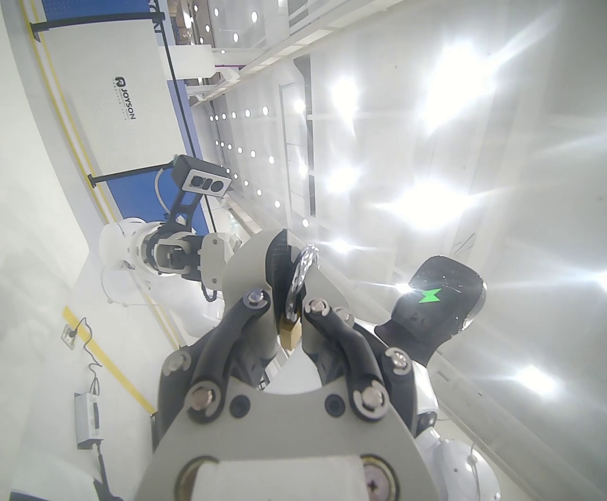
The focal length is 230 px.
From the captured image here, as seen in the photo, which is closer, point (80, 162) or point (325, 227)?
point (80, 162)

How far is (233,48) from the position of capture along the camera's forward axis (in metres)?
5.143

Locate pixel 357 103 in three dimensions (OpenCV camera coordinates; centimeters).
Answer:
(118.7, -276.9, 420.6)

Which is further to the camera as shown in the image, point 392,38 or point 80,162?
point 392,38

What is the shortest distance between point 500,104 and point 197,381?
171.15 inches

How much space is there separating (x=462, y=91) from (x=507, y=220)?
6.518ft

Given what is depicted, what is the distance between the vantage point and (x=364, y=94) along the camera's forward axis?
404.8 cm

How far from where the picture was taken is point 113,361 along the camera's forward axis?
5.449 ft

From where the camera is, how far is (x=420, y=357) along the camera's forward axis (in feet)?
1.752

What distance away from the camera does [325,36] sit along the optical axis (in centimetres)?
406.9

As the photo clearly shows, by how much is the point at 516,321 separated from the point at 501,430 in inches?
96.27

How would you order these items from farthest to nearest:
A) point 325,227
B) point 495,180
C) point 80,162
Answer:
point 325,227, point 495,180, point 80,162

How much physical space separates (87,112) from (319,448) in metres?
3.242

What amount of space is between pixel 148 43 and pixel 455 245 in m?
5.043

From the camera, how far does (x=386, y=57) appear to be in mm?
3561

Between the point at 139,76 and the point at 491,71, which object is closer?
the point at 139,76

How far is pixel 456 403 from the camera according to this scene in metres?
4.691

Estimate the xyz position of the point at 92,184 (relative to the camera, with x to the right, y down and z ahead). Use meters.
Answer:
(-2.211, -0.711, 2.363)

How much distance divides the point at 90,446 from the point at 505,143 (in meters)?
5.027

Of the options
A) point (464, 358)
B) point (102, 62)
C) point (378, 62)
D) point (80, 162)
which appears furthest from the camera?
point (464, 358)

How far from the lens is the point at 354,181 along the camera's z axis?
4.851 meters

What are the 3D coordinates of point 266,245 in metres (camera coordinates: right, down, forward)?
(-0.014, -0.002, 0.114)

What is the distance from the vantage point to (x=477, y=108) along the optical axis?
9.743 ft
